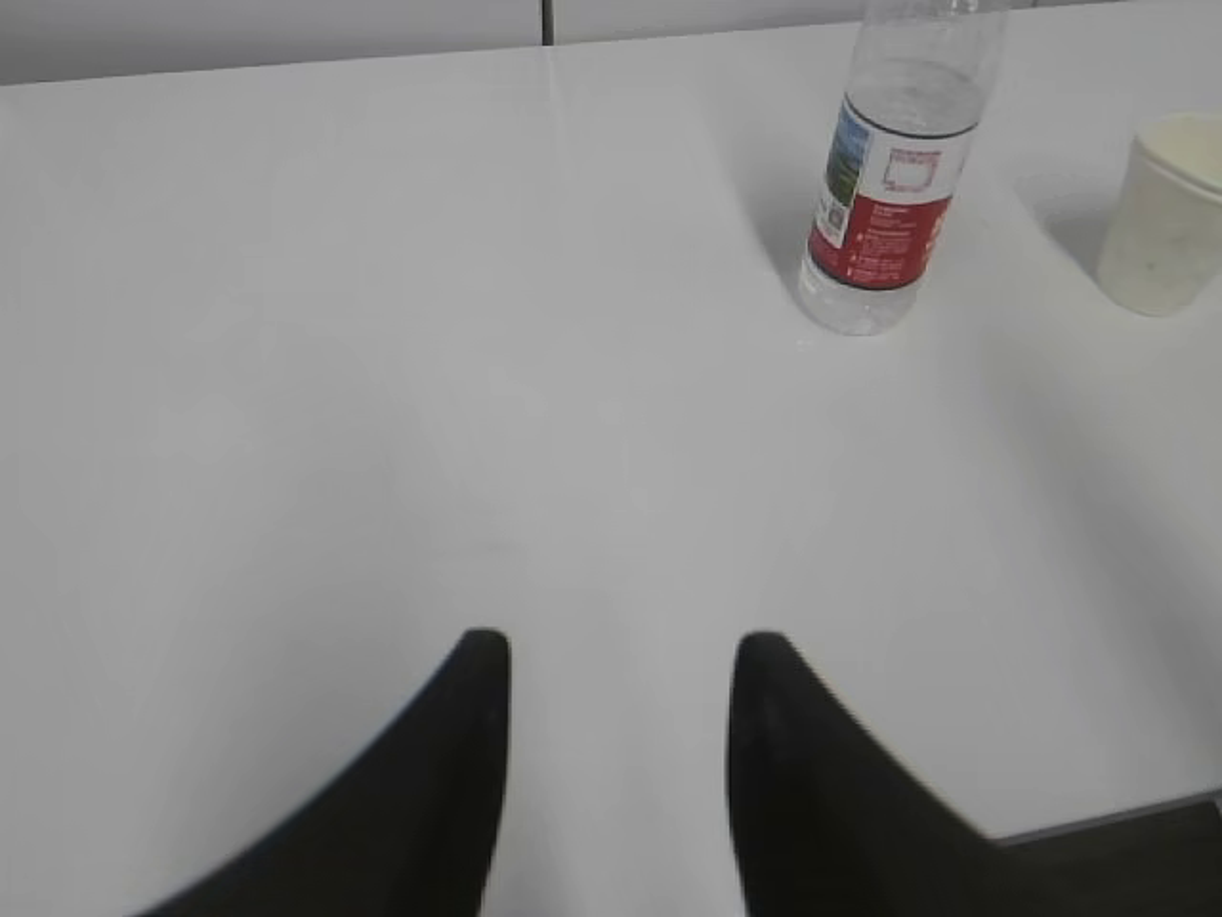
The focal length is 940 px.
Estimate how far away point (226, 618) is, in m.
0.378
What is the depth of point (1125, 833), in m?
0.327
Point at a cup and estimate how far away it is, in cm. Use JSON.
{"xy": [1167, 211], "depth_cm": 46.1}
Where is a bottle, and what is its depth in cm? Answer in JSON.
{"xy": [886, 182], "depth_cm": 41.7}
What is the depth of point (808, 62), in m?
0.668
